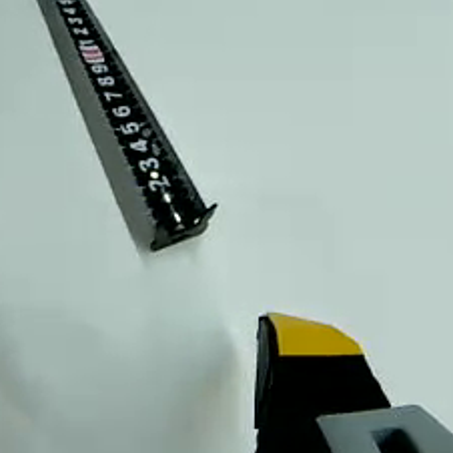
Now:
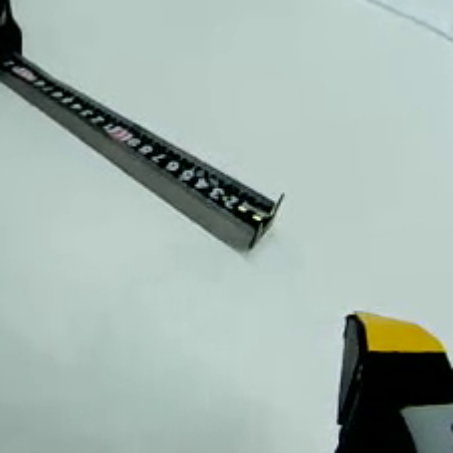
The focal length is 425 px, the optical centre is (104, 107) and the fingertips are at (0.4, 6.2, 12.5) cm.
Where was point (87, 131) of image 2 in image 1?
[65, 40]
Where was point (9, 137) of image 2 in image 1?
out of view
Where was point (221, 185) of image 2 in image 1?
[160, 157]
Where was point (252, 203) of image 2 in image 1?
[182, 197]
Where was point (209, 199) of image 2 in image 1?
[134, 168]
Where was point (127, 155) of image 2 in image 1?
[84, 80]
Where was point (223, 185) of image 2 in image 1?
[163, 158]
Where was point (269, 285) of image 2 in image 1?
[154, 298]
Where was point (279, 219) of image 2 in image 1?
[204, 232]
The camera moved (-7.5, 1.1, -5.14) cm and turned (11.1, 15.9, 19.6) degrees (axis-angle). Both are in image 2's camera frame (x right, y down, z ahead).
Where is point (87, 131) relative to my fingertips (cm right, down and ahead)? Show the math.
Match in image 1: (65, 40)
Lens distortion: small
Corrected for the turn = (65, 40) rotated by (-11.1, -15.9, -19.6) degrees = (-65, 159)
Shift in x = -65 - 87 = -152 px
Pixels from centre = -65 - 104 = -169 px
Depth = (focal length · move right - pixels from centre · move ahead) / shift = (425 · (-7.5) - (-169) · (-5.14)) / (-152) = (-3187.5 - 868.66) / (-152) = -4056.16 / (-152) = 26.7 cm
Right of the camera = (x - centre x) · depth / focal length = (87 - 104) · 26.7 / 425 = -1.1 cm
Down from the camera = (y - centre y) · depth / focal length = (131 - 107) · 26.7 / 425 = 1.5 cm
From the fingertips = (right, down, depth) - fingertips = (-1.1, 1.5, 26.7) - (0.4, 6.2, 12.5) = (-1.5, -4.7, 14.2) cm
Is that point where the fingertips would close? no
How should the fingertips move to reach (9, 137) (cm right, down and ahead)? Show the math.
Match in image 1: out of view, so can't triangulate
Depth by eye ≈ 27.0 cm
Right of the camera ≈ -6.2 cm
Down from the camera ≈ 1.9 cm
From the fingertips = (right, down, depth) - fingertips = (-6.2, 1.9, 27.0) - (0.4, 6.2, 12.5) = (-6.6, -4.3, 14.5) cm
Is that point where the fingertips would close? no
